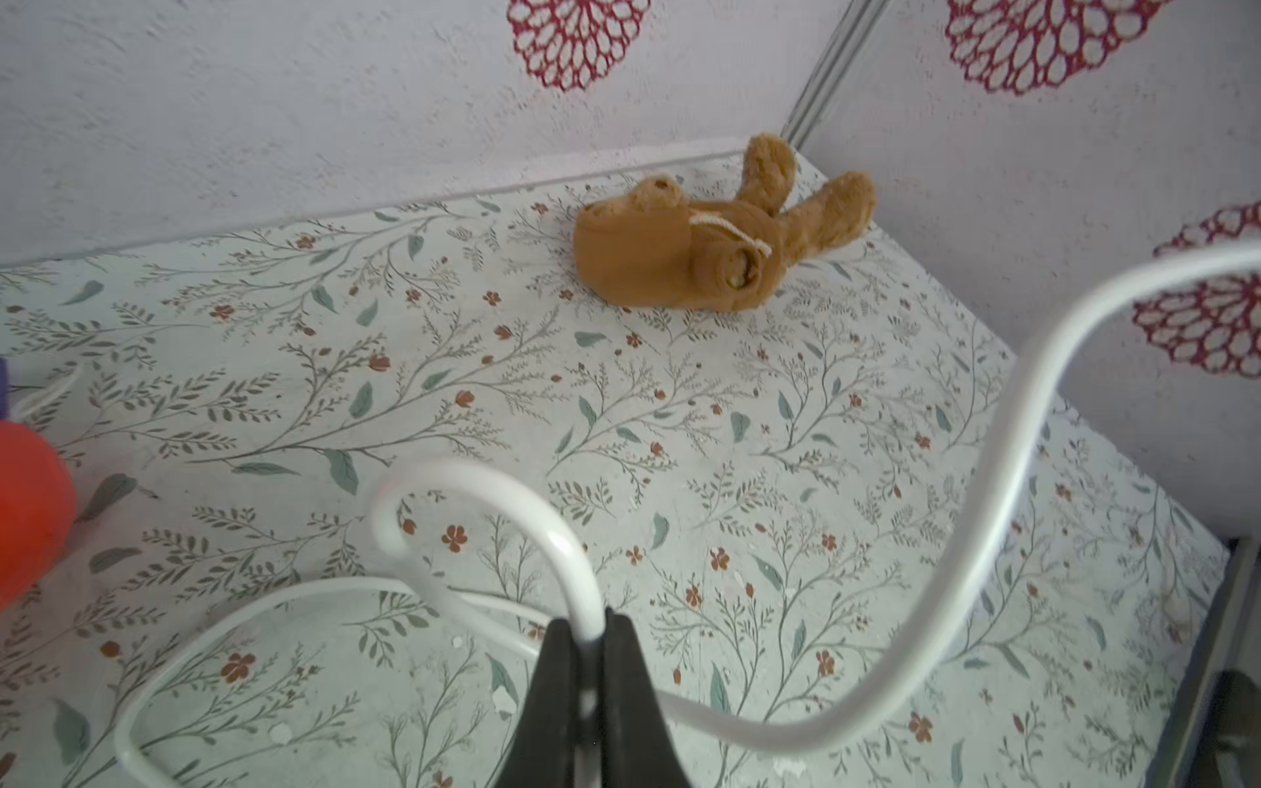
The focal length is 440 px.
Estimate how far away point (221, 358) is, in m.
0.326
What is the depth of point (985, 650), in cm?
34.0
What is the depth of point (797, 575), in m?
0.336
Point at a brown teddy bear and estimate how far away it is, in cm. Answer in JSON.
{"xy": [663, 250], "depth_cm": 38.5}
